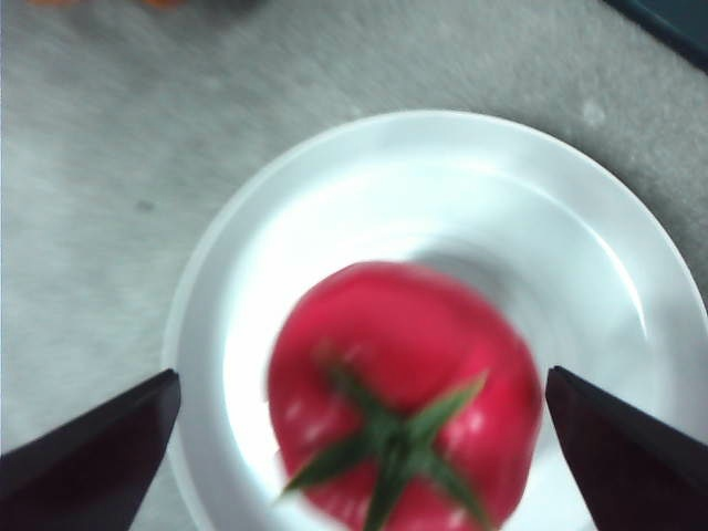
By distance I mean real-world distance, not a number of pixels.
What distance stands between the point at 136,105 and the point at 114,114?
1.2 centimetres

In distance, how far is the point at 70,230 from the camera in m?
0.235

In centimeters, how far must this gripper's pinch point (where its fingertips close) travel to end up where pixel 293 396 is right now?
1.8

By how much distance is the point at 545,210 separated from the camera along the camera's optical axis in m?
0.175

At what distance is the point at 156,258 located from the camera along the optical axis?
8.72 inches

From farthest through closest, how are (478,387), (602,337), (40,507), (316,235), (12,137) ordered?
1. (12,137)
2. (316,235)
3. (602,337)
4. (478,387)
5. (40,507)

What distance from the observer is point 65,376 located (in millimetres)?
227

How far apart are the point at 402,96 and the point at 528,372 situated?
123 mm

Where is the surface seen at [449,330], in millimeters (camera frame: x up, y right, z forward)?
(-16, 21, 121)

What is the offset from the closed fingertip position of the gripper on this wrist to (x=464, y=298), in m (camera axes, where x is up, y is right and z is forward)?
(0.021, 0.025, 0.007)

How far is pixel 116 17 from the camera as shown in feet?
0.794

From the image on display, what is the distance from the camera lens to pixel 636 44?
17.9cm

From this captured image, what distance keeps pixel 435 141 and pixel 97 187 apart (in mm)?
159

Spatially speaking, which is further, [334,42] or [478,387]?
[334,42]

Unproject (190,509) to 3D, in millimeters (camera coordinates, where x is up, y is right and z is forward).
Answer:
(-89, -62, 182)

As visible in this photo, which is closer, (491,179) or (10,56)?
(491,179)

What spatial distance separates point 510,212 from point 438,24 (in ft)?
0.270

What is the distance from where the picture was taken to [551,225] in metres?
0.175

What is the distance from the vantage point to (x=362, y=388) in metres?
0.117

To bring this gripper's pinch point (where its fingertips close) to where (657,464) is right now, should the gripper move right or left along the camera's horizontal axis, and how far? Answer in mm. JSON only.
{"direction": "right", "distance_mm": 48}

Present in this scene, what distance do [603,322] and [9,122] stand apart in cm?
28.8

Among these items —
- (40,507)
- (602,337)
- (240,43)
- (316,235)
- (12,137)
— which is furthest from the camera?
(12,137)

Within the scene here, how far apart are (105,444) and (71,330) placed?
0.526 ft

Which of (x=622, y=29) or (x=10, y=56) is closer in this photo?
(x=622, y=29)

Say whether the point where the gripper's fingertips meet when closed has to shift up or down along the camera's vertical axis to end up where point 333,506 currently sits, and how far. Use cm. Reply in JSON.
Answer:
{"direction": "down", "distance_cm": 2.5}

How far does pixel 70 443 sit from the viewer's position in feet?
0.283

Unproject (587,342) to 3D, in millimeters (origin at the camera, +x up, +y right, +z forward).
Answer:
(-26, 76, 169)
